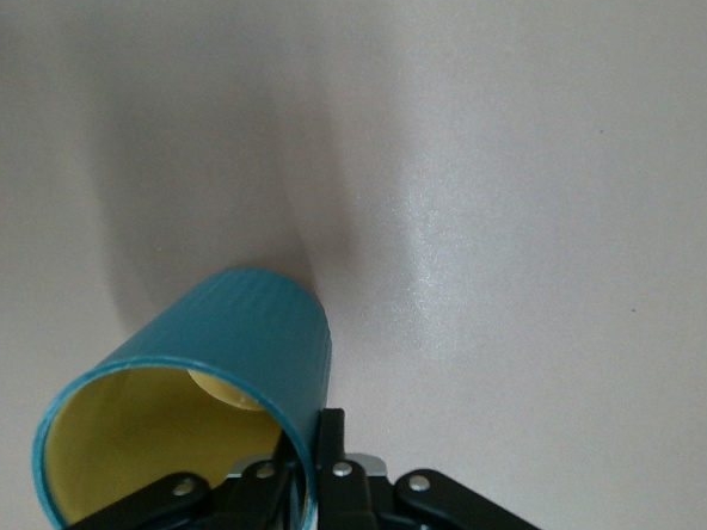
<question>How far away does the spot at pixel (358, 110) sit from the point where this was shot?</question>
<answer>about 190 millimeters</answer>
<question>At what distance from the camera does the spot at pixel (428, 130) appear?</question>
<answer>about 192 millimeters</answer>
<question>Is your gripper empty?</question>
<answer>No, it isn't.</answer>
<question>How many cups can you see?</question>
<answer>One.</answer>
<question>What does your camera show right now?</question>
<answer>Your black gripper is pinching the rim of a blue cup with a yellow inside, over a plain light grey surface.</answer>
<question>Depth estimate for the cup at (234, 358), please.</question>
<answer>about 122 millimeters</answer>
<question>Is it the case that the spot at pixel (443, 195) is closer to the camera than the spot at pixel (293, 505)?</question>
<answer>no</answer>
